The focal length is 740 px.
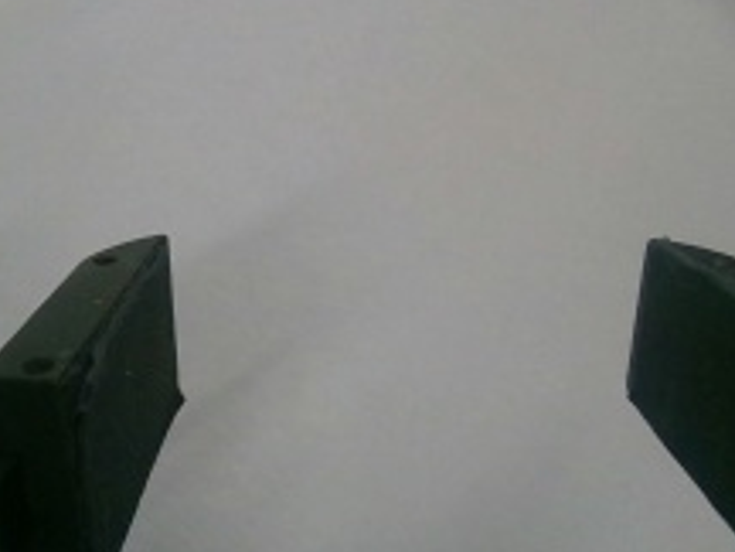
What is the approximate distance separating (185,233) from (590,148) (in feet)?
0.45

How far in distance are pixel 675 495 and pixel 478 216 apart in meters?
0.09

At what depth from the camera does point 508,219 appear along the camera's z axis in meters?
0.21

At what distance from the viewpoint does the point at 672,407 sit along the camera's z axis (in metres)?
0.10

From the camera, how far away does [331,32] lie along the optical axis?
21.1 centimetres

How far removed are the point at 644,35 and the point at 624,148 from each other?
60 mm

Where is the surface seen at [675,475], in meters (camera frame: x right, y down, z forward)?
(0.080, 0.052, 0.196)

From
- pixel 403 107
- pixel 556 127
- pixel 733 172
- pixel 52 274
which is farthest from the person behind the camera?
pixel 733 172

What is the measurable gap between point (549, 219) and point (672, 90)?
0.304 ft

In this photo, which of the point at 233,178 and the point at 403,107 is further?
the point at 403,107

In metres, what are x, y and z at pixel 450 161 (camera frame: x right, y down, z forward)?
(0.023, -0.032, 0.209)

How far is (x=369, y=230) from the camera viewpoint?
187 millimetres

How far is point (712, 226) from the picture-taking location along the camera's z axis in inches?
9.72

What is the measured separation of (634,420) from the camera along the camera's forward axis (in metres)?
0.20

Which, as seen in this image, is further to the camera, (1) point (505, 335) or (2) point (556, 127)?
(2) point (556, 127)

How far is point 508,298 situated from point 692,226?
0.08 metres

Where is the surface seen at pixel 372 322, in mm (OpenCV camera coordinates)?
(1, 11, 176)

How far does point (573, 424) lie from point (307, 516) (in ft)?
0.25

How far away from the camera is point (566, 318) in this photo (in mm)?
203

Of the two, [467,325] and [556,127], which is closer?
[467,325]

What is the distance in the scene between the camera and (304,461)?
0.507ft

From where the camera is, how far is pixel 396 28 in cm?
22.2

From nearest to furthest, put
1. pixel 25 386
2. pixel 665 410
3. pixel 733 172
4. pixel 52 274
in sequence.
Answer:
pixel 25 386 < pixel 665 410 < pixel 52 274 < pixel 733 172
